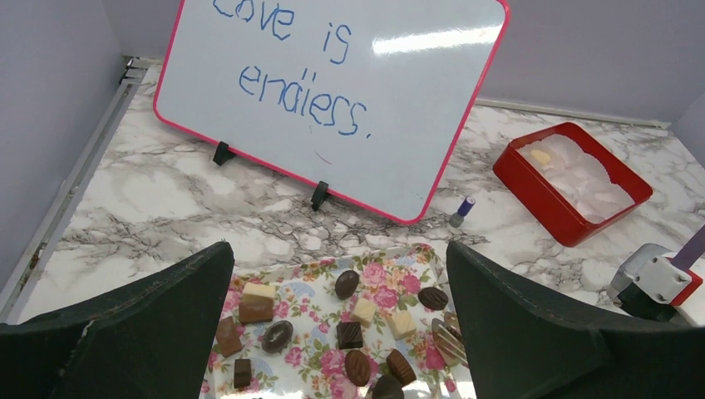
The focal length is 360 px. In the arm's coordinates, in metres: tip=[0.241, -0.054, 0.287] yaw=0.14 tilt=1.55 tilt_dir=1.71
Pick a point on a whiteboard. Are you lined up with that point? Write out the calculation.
Whiteboard: at (331, 85)
Going straight down, the gripper lands at: (298, 392)
Offset right in the image: about 0.004 m
Offset up in the image: about 0.339 m
Image right, in the arm's axes = (cos(yaw), sin(yaw)) = (cos(0.14), sin(0.14)) = (0.990, 0.140)
Image up, in the arm's axes = (-sin(yaw), cos(yaw)) = (-0.140, 0.990)
Move = offset right * image right + offset up * image up = 0.004 * (0.990, 0.140) + 0.339 * (-0.140, 0.990) = (-0.044, 0.336) m
New position = tip + move = (0.241, -0.054) + (-0.044, 0.336) = (0.197, 0.282) m
Distance to move = sqrt((-0.044)^2 + 0.336^2) = 0.339 m
Lined up (within 0.02 m)? 0.339 >= 0.02, so no
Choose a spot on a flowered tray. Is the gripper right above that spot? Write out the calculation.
Flowered tray: at (299, 373)
Going straight down, the gripper lands at: (298, 392)
Offset right in the image: about 0.000 m
Offset up in the image: about 0.018 m
Image right, in the arm's axes = (cos(yaw), sin(yaw)) = (cos(0.14), sin(0.14)) = (0.990, 0.140)
Image up, in the arm's axes = (-sin(yaw), cos(yaw)) = (-0.140, 0.990)
Move = offset right * image right + offset up * image up = 0.000 * (0.990, 0.140) + 0.018 * (-0.140, 0.990) = (-0.003, 0.018) m
New position = tip + move = (0.241, -0.054) + (-0.003, 0.018) = (0.238, -0.036) m
Distance to move = sqrt((-0.003)^2 + 0.018^2) = 0.018 m
Lined up (within 0.02 m)? 0.018 < 0.02, so yes
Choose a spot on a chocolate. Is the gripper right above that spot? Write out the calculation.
Chocolate: at (280, 332)
Going straight down, the gripper lands at: (298, 392)
Offset right in the image: about -0.024 m
Offset up in the image: about 0.053 m
Image right, in the arm's axes = (cos(yaw), sin(yaw)) = (cos(0.14), sin(0.14)) = (0.990, 0.140)
Image up, in the arm's axes = (-sin(yaw), cos(yaw)) = (-0.140, 0.990)
Move = offset right * image right + offset up * image up = -0.024 * (0.990, 0.140) + 0.053 * (-0.140, 0.990) = (-0.031, 0.049) m
New position = tip + move = (0.241, -0.054) + (-0.031, 0.049) = (0.210, -0.005) m
Distance to move = sqrt((-0.031)^2 + 0.049^2) = 0.058 m
Lined up (within 0.02 m)? 0.058 >= 0.02, so no
